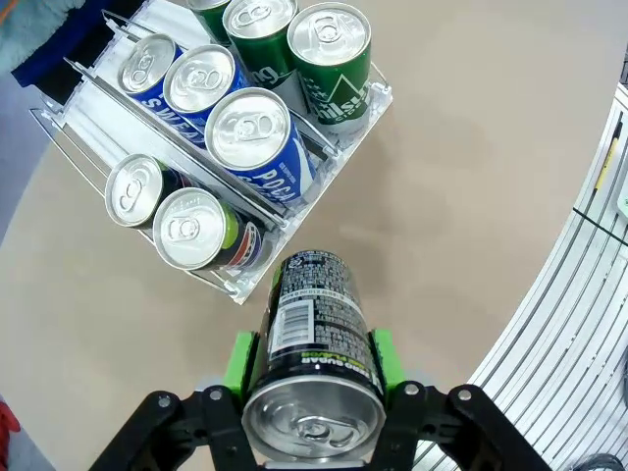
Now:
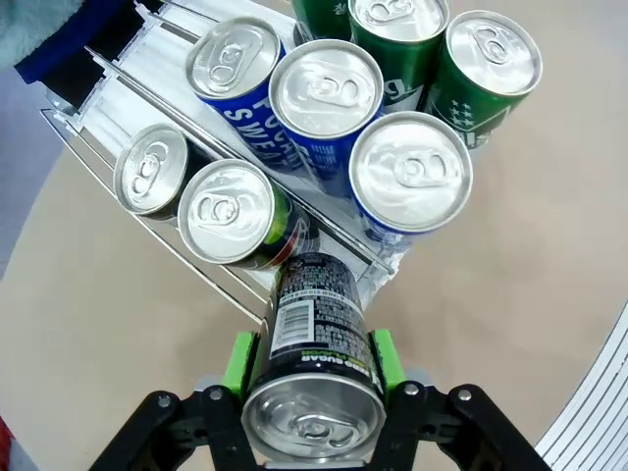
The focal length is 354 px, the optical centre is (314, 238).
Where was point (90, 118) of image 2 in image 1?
[72, 116]
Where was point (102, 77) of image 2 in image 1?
[80, 81]
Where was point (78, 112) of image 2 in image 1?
[62, 110]
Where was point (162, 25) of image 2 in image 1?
[128, 37]
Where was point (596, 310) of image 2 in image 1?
[507, 268]
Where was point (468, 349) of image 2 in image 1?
[370, 299]
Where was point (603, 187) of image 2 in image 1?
[513, 151]
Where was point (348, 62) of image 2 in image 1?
[216, 59]
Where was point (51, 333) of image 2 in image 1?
[37, 296]
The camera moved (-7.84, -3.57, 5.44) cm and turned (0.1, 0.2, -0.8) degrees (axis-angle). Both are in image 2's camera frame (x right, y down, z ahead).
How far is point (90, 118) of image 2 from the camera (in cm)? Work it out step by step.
Match in image 1: (72, 116)
Lens distortion: too large to triangulate
Estimated depth ≈ 32.6 cm
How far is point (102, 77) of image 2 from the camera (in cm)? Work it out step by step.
Match in image 1: (80, 81)
Lens distortion: too large to triangulate
Estimated depth ≈ 33.0 cm
